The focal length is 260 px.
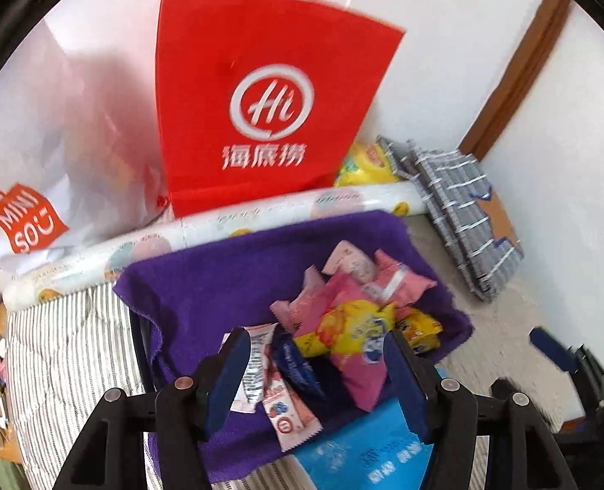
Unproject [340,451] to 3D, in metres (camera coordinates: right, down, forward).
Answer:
(0.025, 0.143, 0.135)

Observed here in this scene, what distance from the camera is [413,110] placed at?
435 millimetres

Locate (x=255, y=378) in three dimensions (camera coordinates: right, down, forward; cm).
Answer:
(-3.6, 9.9, 17.3)

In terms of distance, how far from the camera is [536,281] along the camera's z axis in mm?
449

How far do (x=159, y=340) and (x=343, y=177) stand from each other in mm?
320

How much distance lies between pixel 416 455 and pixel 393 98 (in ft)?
1.693

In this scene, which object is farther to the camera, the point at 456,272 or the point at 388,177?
the point at 388,177

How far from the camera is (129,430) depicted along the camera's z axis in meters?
0.050

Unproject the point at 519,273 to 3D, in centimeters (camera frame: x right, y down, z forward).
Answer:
(47.0, 5.0, 40.9)

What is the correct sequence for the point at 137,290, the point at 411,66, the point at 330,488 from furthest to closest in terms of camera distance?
the point at 411,66
the point at 137,290
the point at 330,488

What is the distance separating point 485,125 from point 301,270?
607 mm

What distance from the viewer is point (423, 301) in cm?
29.0

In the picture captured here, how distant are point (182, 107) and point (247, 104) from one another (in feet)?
0.207

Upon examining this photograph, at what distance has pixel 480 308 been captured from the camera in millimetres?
323

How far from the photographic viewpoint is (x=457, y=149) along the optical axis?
582mm

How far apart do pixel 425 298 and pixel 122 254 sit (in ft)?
1.147

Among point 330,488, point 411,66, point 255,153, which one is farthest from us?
point 411,66

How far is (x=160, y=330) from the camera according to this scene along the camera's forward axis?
7.67 inches

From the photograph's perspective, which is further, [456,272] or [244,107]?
[456,272]

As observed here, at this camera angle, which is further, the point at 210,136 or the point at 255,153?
the point at 255,153

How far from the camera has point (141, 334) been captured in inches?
7.36

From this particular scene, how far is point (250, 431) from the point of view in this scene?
0.175m

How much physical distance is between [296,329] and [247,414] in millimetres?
92
